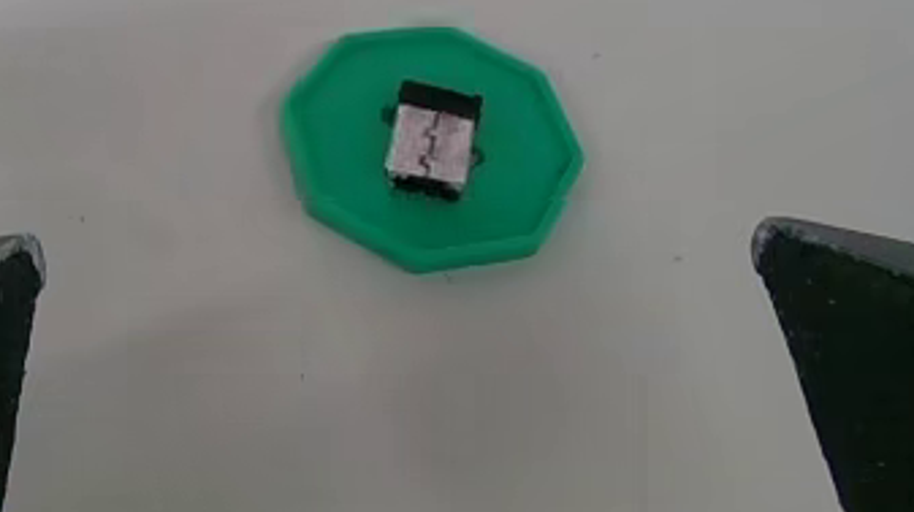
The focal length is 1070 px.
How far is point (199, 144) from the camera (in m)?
0.173
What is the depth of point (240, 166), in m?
0.171
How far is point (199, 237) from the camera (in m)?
0.162
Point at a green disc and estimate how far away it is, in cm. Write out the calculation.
Location: (503, 218)
Edge pixels: (298, 82), (558, 211)
Size in the image = √((558 - 298)² + (211 - 82)²) = 290 px
Physical size ≈ 4.6 cm
Depth = focal length · physical size / size in the image = 1070 · 4.6 / 290 = 17.0 cm
